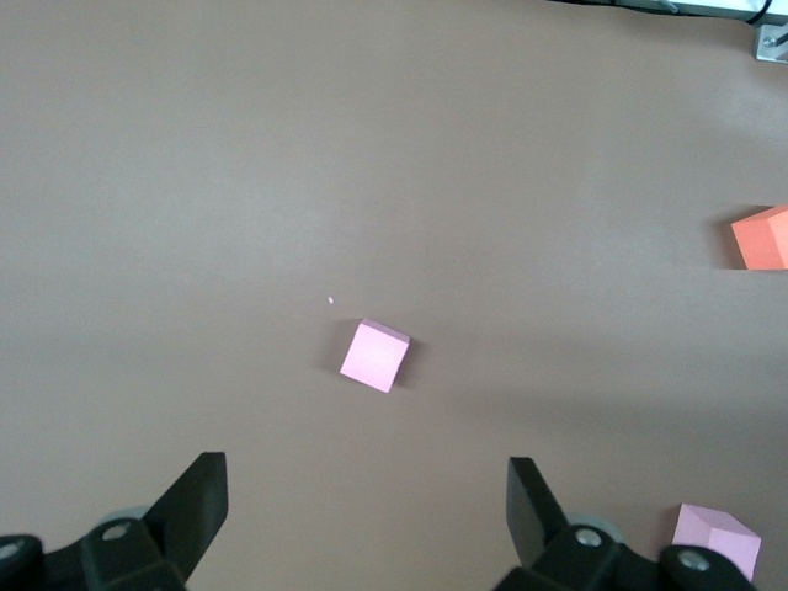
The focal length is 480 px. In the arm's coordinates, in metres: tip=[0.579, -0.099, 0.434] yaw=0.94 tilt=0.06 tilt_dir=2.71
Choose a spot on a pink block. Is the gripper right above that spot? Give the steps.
Pink block: at (378, 347)
Where the gripper would land: (394, 347)
Error right in the image ≈ -0.017 m
Error up in the image ≈ 0.000 m
Image right, in the arm's axes = (cos(yaw), sin(yaw)) = (cos(0.94), sin(0.94)) = (0.590, 0.808)
Image up, in the arm's axes = (-sin(yaw), cos(yaw)) = (-0.808, 0.590)
Move = error right × image right + error up × image up = -0.017 × (0.590, 0.808) + 0.000 × (-0.808, 0.590) = (-0.010, -0.014) m
New position = tip + move = (0.579, -0.099) + (-0.010, -0.014) = (0.569, -0.113) m
Distance to move = √((-0.010)² + (-0.014)²) = 0.017 m
Lined up (within 0.02 m)? 0.017 < 0.02, so yes
